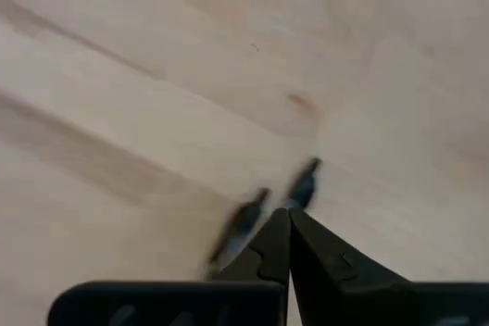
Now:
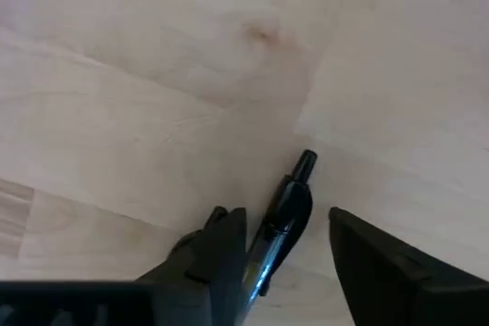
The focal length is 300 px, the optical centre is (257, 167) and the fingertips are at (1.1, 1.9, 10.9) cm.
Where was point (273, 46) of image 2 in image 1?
[302, 107]
